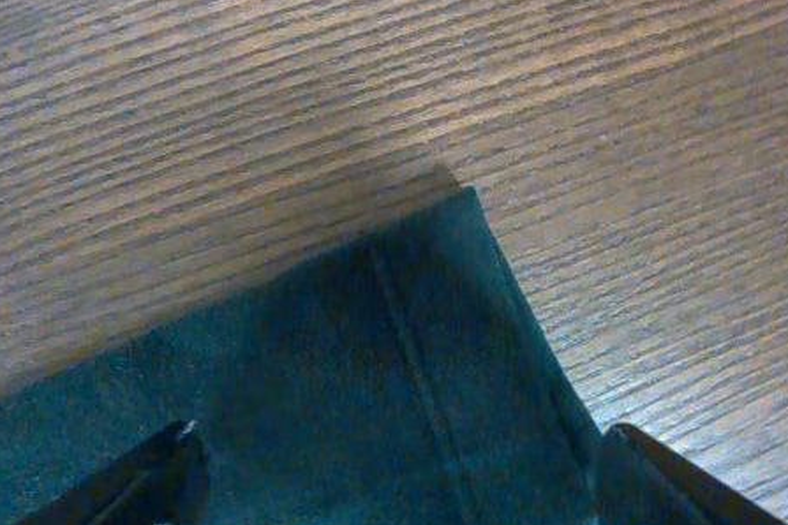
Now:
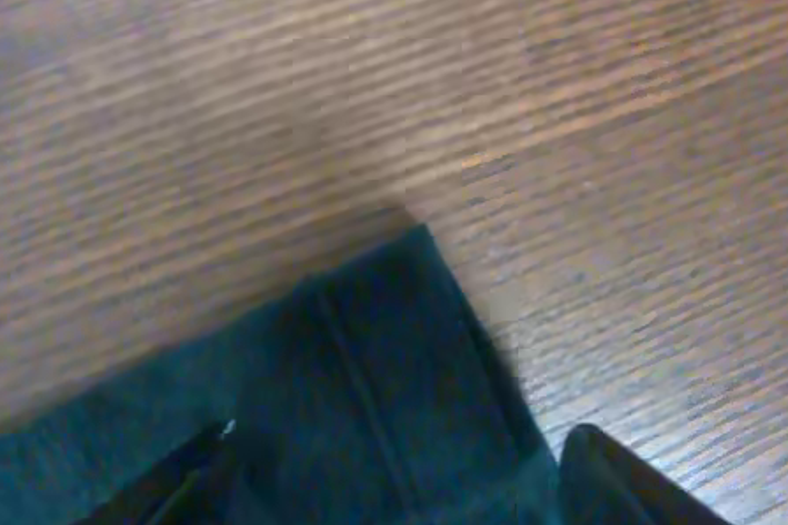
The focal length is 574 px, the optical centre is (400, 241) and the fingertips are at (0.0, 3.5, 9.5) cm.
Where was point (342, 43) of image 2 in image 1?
out of view
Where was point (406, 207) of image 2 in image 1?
[431, 154]
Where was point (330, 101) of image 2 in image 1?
[360, 53]
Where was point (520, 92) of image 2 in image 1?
[541, 48]
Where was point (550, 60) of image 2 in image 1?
[570, 18]
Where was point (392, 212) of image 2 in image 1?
[418, 159]
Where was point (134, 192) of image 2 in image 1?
[174, 137]
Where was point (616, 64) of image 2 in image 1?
[632, 23]
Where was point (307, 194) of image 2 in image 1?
[337, 141]
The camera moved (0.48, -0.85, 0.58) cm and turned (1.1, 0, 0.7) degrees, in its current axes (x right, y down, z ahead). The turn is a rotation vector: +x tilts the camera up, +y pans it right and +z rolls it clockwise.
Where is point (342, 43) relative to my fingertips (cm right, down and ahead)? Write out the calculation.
In image 1: out of view, so can't triangulate
Depth by eye ≈ 11.0 cm
Right of the camera = (x − centre x) × depth / focal length = (342 − 400) × 11.0 / 574 = -1.1 cm
Down from the camera = (y − centre y) × depth / focal length = (43 − 241) × 11.0 / 574 = -3.8 cm
From the fingertips = (right, down, depth) − fingertips = (-1.1, -3.8, 11.0) − (0.0, 3.5, 9.5) = (-1.1, -7.3, 1.5) cm
Between the fingers? no
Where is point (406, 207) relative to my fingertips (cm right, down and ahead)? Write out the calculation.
In image 1: (431, 154)
Lens distortion: small
Corrected for the turn = (431, 154) rotated by (-1.1, 0, -0.7) degrees = (430, 165)
Shift in y = 165 − 207 = -42 px
Pixels from centre = 165 − 241 = -76 px
Depth = (focal length × move down − pixels from centre × move ahead) / shift = (574 × (-0.85) − (-76) × 0.58) / (-42) = (-487.9 − (-44.08)) / (-42) = -443.82 / (-42) = 10.6 cm
Right of the camera = (x − centre x) × depth / focal length = (406 − 400) × 10.6 / 574 = 0.1 cm
Down from the camera = (y − centre y) × depth / focal length = (207 − 241) × 10.6 / 574 = -0.6 cm
From the fingertips = (right, down, depth) − fingertips = (0.1, -0.6, 10.6) − (0.0, 3.5, 9.5) = (0.1, -4.1, 1.1) cm
Between the fingers? no
